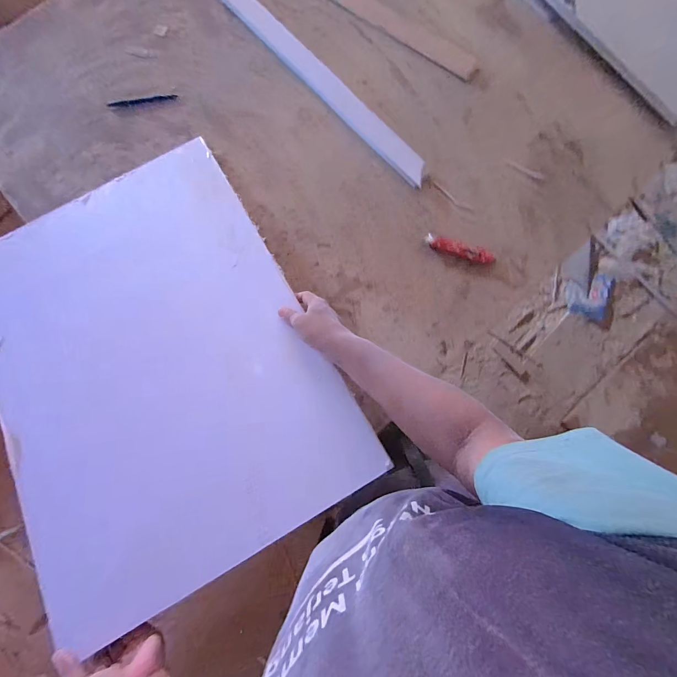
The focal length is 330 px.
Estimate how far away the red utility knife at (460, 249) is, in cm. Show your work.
Edges: (425, 240), (494, 262)
Physical size across the view ≈ 14.8 cm
Apparent size = √((494 − 425)² + (262 − 240)²) = 72 px
Distance = focal length × physical size / apparent size = 330 × 14.8 / 72 = 67.8 cm
